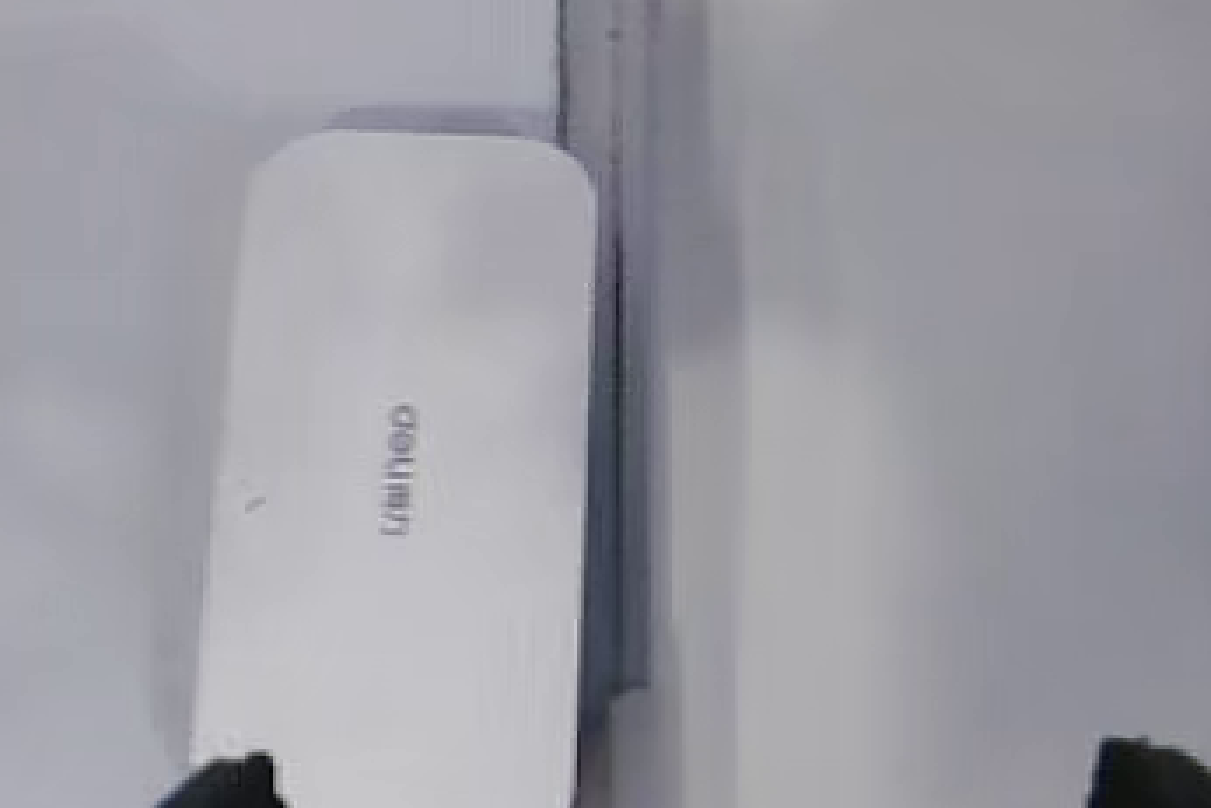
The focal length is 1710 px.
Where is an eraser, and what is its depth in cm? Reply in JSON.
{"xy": [407, 501], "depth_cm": 29.2}
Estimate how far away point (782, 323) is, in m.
0.337
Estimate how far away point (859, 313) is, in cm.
33.9
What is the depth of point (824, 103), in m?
0.349
